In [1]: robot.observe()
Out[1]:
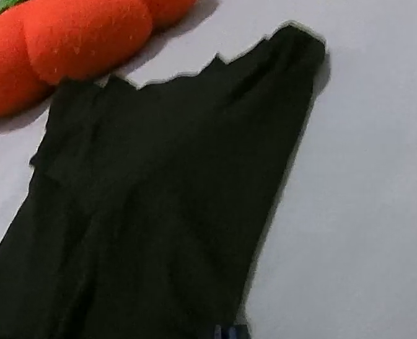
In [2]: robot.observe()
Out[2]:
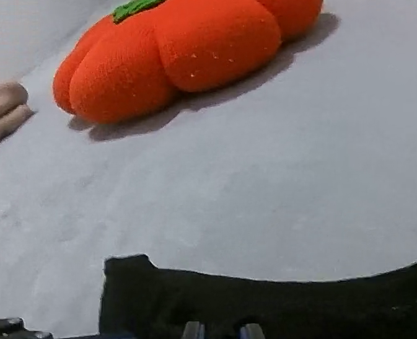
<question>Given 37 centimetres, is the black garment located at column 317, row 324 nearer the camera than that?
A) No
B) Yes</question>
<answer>B) Yes</answer>
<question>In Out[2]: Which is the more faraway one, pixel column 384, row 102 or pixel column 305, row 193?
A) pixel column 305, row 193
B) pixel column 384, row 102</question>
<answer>B) pixel column 384, row 102</answer>
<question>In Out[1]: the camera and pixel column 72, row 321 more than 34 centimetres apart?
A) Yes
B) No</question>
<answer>B) No</answer>
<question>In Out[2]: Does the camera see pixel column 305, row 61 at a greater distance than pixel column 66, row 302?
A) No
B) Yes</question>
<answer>B) Yes</answer>
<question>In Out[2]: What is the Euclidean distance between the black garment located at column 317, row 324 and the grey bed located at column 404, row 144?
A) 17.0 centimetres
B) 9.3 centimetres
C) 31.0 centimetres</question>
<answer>A) 17.0 centimetres</answer>
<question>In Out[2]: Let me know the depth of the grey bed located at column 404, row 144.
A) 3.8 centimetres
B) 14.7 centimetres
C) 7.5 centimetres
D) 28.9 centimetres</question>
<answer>D) 28.9 centimetres</answer>
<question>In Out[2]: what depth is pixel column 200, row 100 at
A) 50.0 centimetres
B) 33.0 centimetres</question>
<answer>A) 50.0 centimetres</answer>
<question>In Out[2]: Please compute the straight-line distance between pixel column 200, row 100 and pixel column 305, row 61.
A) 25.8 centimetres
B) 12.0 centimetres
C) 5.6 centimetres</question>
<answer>B) 12.0 centimetres</answer>
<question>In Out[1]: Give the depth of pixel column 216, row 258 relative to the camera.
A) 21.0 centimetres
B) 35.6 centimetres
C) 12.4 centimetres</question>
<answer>A) 21.0 centimetres</answer>
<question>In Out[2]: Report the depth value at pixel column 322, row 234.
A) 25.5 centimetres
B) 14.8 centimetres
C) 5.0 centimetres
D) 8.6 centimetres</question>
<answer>A) 25.5 centimetres</answer>
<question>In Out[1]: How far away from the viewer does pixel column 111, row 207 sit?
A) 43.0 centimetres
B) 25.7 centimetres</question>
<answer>B) 25.7 centimetres</answer>
